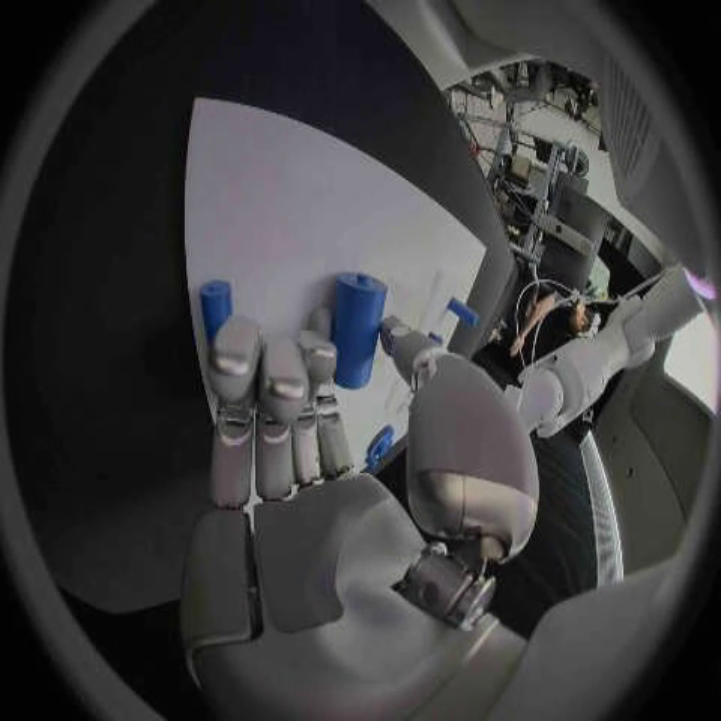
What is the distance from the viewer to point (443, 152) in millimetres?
122

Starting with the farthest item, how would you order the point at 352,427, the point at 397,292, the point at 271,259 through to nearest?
the point at 352,427, the point at 397,292, the point at 271,259

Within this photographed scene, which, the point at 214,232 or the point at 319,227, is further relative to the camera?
the point at 319,227

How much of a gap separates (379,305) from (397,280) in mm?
55

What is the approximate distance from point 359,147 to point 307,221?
46mm

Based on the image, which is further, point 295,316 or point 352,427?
point 352,427

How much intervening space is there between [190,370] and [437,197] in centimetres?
20.9

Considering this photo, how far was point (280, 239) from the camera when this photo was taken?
0.09 meters

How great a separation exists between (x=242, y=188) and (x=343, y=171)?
5.2cm

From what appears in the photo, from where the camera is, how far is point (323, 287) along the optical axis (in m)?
0.12

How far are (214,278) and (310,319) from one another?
6.1 centimetres

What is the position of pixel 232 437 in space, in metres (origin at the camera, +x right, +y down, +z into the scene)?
(-0.050, 0.026, 0.070)

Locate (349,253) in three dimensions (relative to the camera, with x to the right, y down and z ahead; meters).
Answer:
(-0.003, -0.052, 0.118)

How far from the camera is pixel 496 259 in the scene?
33.8 cm

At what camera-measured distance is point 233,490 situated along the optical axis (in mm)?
66

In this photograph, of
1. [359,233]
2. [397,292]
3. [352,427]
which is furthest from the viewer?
[352,427]

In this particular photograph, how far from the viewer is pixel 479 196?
0.19 m

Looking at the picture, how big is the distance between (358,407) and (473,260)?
23.5 cm

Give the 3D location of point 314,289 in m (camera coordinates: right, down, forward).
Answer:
(-0.024, -0.033, 0.116)

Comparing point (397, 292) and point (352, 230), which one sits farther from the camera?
point (397, 292)

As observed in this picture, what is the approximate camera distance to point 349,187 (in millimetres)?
95

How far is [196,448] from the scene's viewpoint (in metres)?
0.11

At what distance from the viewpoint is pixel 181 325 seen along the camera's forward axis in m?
0.08
